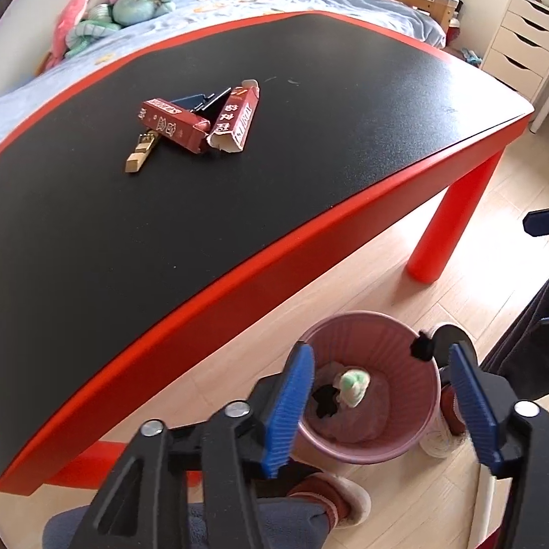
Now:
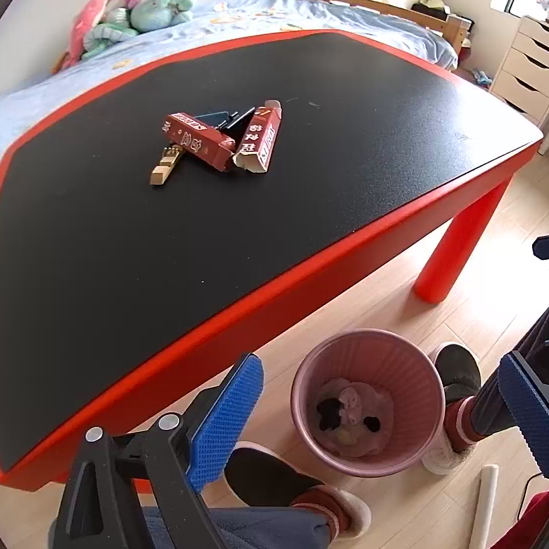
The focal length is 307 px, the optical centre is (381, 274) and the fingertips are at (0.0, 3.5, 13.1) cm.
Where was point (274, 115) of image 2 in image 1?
[251, 94]
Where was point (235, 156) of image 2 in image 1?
[209, 136]
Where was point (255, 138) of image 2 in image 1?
[230, 118]
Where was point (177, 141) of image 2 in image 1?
[152, 127]
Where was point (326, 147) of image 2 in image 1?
[305, 123]
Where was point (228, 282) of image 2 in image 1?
[204, 264]
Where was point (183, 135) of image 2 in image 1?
[159, 120]
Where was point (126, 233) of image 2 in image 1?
[102, 223]
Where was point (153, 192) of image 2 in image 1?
[129, 180]
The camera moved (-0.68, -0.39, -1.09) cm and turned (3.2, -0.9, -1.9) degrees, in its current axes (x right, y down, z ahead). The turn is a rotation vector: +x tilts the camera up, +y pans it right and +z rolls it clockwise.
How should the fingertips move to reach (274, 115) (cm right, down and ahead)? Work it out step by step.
Same point in image 1: (251, 94)
Lens distortion: too large to triangulate
Depth ≈ 22.4 cm
Right of the camera ≈ -9.1 cm
Down from the camera ≈ -13.5 cm
Offset = (right, down, depth) − fingertips = (-9.1, -13.5, 22.4) − (0.0, 3.5, 13.1) = (-9.1, -17.0, 9.3) cm
Between the fingers? no
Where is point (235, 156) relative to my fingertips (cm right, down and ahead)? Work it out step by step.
Same point in image 1: (209, 136)
Lens distortion: too large to triangulate
Depth ≈ 18.0 cm
Right of the camera ≈ -9.9 cm
Down from the camera ≈ -8.0 cm
Offset = (right, down, depth) − fingertips = (-9.9, -8.0, 18.0) − (0.0, 3.5, 13.1) = (-9.9, -11.5, 4.9) cm
Between the fingers? no
